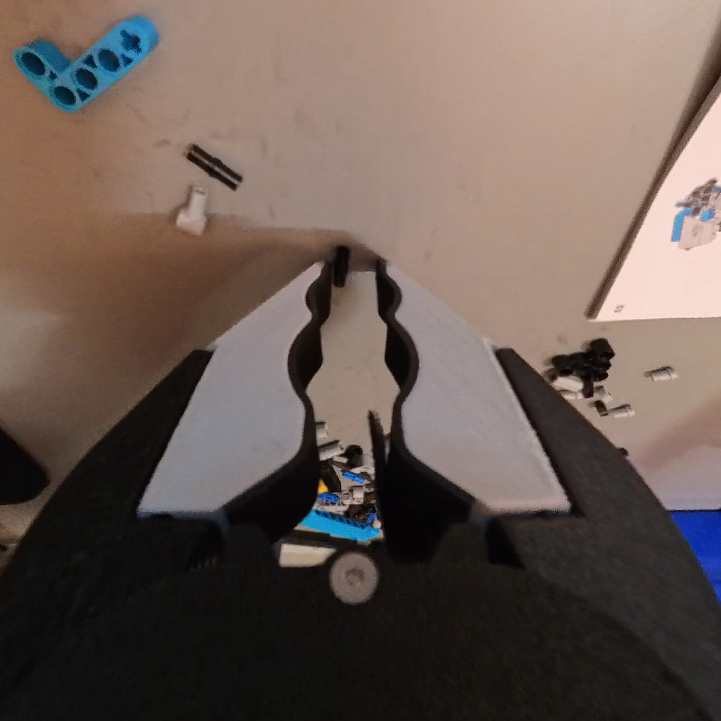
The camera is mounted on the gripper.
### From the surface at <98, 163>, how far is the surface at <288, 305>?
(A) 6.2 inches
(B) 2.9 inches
(B) 2.9 inches

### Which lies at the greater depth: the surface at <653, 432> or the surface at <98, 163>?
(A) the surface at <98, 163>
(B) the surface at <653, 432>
(B) the surface at <653, 432>

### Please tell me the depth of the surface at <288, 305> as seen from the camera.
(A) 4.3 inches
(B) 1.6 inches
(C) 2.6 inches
(A) 4.3 inches

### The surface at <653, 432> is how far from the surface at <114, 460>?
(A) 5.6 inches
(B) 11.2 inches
(B) 11.2 inches

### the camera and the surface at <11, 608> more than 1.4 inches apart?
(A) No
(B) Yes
(B) Yes

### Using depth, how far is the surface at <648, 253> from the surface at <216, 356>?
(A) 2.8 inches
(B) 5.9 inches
(B) 5.9 inches

